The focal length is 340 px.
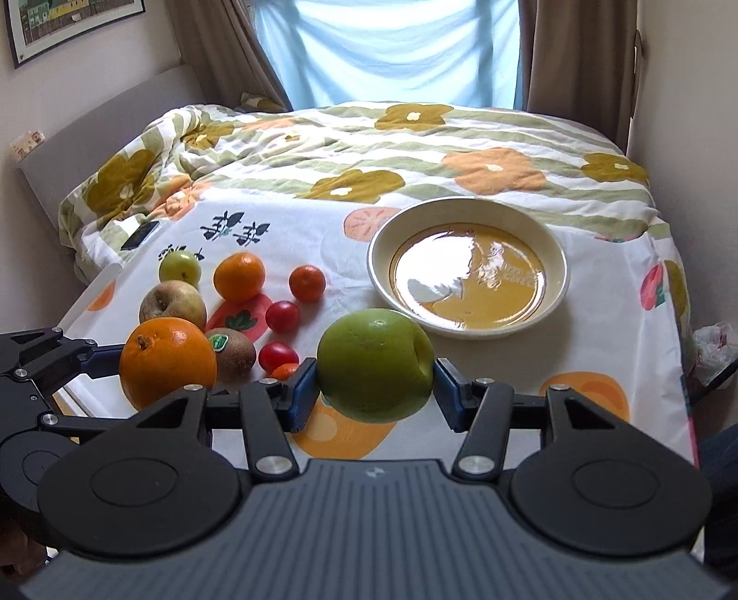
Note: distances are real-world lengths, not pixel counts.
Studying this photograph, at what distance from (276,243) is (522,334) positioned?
1.009 feet

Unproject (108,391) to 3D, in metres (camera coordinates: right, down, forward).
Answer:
(-0.293, 0.117, 0.285)

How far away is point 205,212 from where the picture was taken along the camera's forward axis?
0.517m

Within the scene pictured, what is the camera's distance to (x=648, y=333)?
0.805ft

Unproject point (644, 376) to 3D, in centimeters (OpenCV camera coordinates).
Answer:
(23.2, 7.7, 21.9)

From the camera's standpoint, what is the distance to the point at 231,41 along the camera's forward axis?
134.0 centimetres

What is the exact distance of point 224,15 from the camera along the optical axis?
120.4cm

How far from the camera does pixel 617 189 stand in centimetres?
70.1

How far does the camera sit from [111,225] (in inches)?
34.20

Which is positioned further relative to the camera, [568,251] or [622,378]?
[568,251]

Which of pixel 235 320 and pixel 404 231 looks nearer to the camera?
pixel 235 320

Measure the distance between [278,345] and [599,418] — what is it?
25.7 cm

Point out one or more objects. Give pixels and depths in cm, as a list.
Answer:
- bowl (466,226): 39.1 cm

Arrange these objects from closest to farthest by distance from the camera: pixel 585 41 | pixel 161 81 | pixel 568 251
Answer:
1. pixel 568 251
2. pixel 585 41
3. pixel 161 81

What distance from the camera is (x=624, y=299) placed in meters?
0.293

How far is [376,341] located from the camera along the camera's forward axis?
12.2 cm

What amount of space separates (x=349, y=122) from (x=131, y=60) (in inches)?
47.44

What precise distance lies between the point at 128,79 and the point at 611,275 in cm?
192.9
